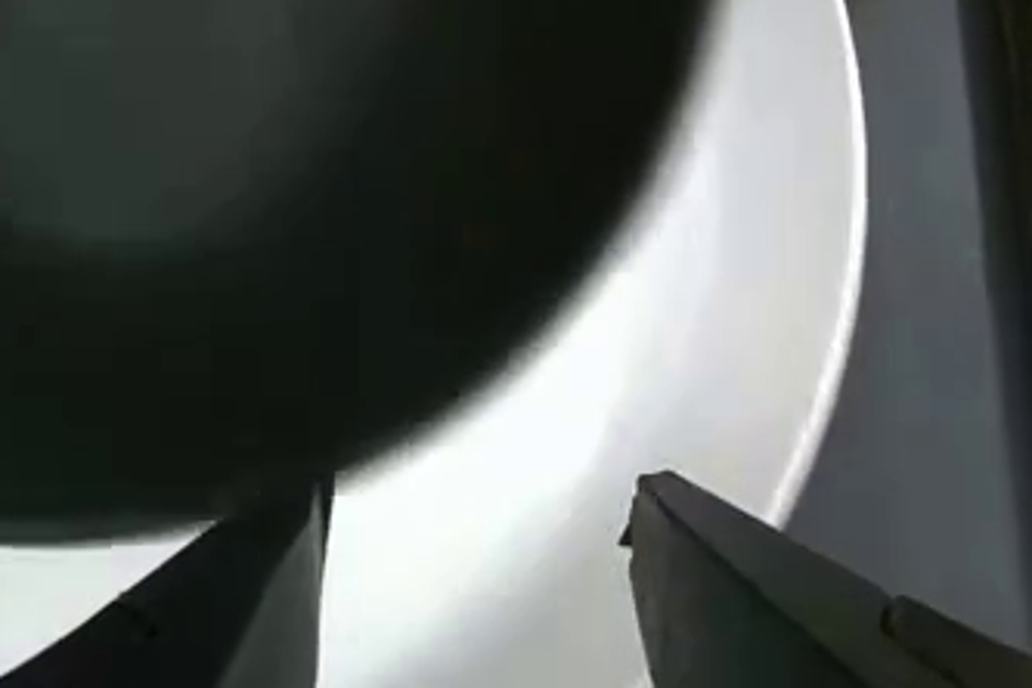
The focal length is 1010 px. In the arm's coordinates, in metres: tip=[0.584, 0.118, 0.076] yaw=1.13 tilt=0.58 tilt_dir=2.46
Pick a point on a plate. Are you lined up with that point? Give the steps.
Plate: pixel (720, 333)
Where the gripper would land: (413, 534)
Error right in the picture ~ 0.053 m
Error up in the picture ~ 0.034 m
Picture right, in the arm's axes = (cos(yaw), sin(yaw)) = (cos(1.13), sin(1.13)) = (0.427, 0.904)
Picture up, in the arm's axes = (-sin(yaw), cos(yaw)) = (-0.904, 0.427)
Move = error right * picture right + error up * picture up = 0.053 * (0.427, 0.904) + 0.034 * (-0.904, 0.427) = (-0.008, 0.062) m
Goal = tip + move = (0.584, 0.118) + (-0.008, 0.062) = (0.576, 0.180) m
Length of the move = sqrt((-0.008)**2 + 0.062**2) = 0.063 m
Lined up (within 0.02 m)? 0.063 >= 0.02, so no
